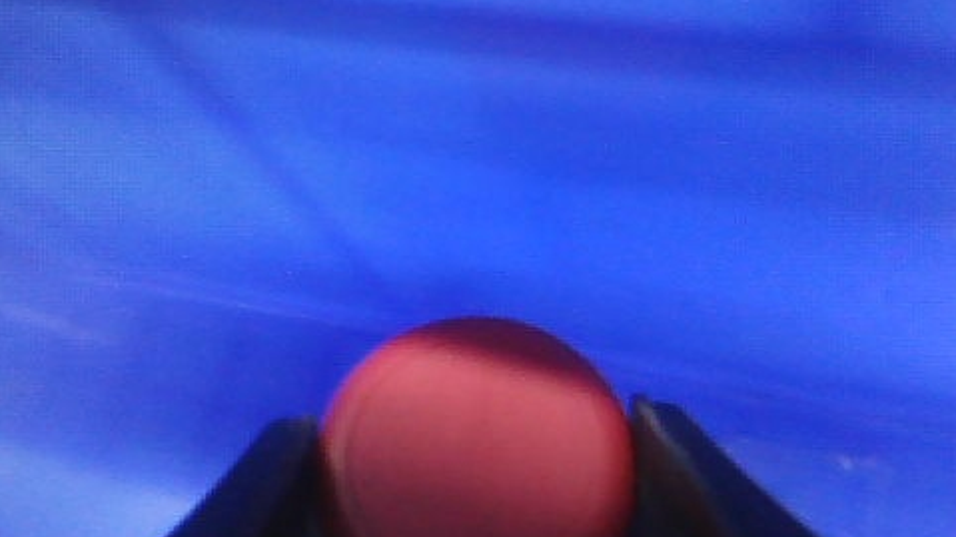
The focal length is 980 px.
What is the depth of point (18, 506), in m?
0.22
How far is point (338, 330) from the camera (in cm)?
21.8
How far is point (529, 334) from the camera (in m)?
0.12
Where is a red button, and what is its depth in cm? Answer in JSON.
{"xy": [476, 440], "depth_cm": 10.9}
